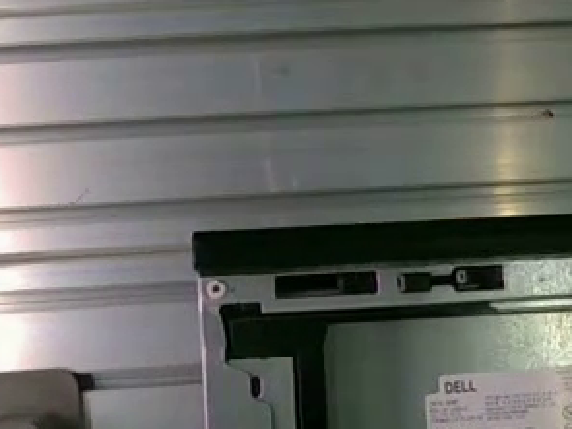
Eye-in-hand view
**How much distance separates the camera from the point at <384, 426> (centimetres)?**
Roughly 20.6 centimeters.

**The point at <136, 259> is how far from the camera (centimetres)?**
The camera is 36.3 centimeters from the point at <136, 259>.

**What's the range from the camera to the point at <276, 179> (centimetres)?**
Approximately 37.4 centimeters.

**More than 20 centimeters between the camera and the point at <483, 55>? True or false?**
True.

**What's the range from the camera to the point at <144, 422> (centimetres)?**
I'd estimate 35.3 centimeters.

